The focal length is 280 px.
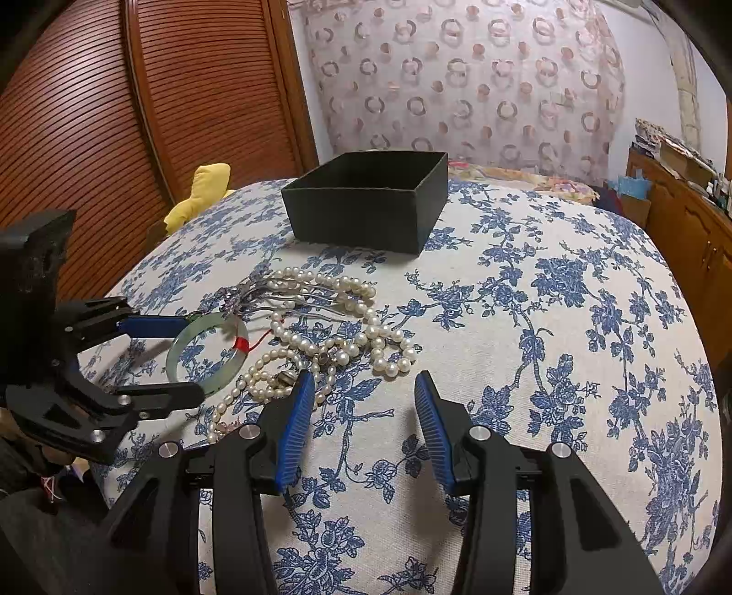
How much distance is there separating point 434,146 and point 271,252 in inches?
79.20

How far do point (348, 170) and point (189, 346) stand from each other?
0.870 ft

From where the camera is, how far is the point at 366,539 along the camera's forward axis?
9.0 centimetres

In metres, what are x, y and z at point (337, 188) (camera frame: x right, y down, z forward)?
(-0.021, -0.096, 0.211)

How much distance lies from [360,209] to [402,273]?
61 millimetres

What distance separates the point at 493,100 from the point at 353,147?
1.182 metres

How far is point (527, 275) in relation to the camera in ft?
0.627

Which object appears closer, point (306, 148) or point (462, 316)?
point (462, 316)

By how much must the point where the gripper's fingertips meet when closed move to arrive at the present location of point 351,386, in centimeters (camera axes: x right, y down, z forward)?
(-0.8, 0.5, 2.0)

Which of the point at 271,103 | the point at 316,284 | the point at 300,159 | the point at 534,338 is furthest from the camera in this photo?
the point at 300,159

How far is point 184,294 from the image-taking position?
0.245m

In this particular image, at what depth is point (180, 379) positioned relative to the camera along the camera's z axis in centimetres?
16.6

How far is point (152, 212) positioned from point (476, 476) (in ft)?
3.434

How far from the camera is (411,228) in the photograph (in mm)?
209

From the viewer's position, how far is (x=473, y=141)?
1.654 metres

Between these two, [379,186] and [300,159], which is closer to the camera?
[379,186]

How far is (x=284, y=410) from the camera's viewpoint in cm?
8.7

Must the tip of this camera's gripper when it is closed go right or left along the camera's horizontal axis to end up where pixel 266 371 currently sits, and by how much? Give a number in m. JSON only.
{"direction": "left", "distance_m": 0.062}

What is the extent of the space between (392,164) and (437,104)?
73.23 inches

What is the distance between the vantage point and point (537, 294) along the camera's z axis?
0.175m

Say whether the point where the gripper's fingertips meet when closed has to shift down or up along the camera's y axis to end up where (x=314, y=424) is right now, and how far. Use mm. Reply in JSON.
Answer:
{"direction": "down", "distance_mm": 23}

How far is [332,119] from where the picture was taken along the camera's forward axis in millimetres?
1927

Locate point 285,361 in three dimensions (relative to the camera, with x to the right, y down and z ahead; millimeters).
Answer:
(-49, 33, 169)

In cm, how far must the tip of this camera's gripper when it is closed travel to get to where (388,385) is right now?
2.1

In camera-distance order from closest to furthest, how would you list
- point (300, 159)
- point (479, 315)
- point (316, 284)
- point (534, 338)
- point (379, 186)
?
1. point (534, 338)
2. point (479, 315)
3. point (316, 284)
4. point (379, 186)
5. point (300, 159)

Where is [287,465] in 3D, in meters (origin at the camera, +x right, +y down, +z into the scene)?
(-0.021, 0.043, 0.067)

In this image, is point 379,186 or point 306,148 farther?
point 306,148
